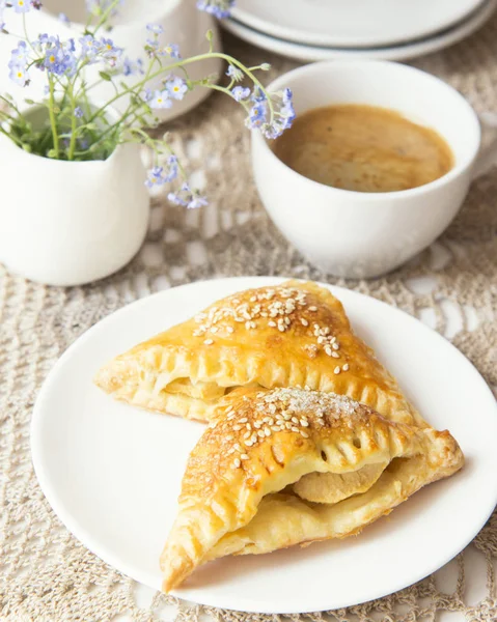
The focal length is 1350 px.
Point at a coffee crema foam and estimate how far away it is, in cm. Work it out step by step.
Position in the image: (364, 149)
Opposite edges: (275, 141), (451, 158)
Apparent span = √((451 − 275)² + (158 − 141)²) = 177 px
Real span ≈ 8.2 cm
Distance from the camera = focal length × real span / apparent span = 1350 × 8.2 / 177 = 62.5 cm
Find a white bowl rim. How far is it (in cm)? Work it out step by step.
Position in the image: (395, 67)
Opposite edges: (267, 88), (476, 152)
Apparent span = √((476 − 267)² + (152 − 88)²) = 219 px
Real span ≈ 9.6 cm
Distance from the camera = focal length × real span / apparent span = 1350 × 9.6 / 219 = 59.2 cm
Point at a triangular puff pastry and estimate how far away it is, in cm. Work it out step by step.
Position in the image: (254, 356)
Opposite edges: (99, 374), (373, 352)
Apparent span = √((373 − 99)² + (374 − 352)²) = 275 px
Real span ≈ 11.0 cm
Distance from the camera = focal length × real span / apparent span = 1350 × 11.0 / 275 = 54.0 cm
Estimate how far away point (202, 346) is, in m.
0.536
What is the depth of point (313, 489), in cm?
49.7
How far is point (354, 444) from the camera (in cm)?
49.7
